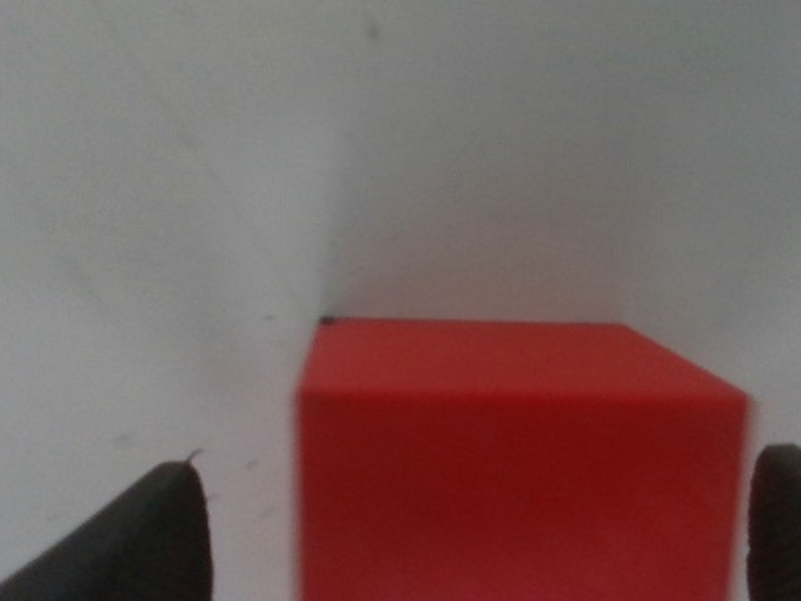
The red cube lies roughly 1.2 cm from the fingertips.
